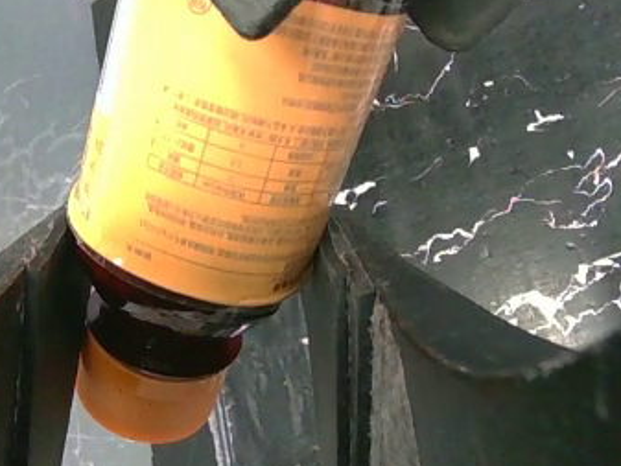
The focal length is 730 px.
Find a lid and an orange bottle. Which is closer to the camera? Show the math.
Lid: pixel (135, 404), depth ≈ 12.3 cm
Orange bottle: pixel (225, 133), depth ≈ 10.2 cm
Depths: 10.2 < 12.3
Closer to the camera: orange bottle
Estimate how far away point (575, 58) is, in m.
0.323
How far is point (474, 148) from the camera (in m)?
0.342
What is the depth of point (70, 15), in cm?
54.3
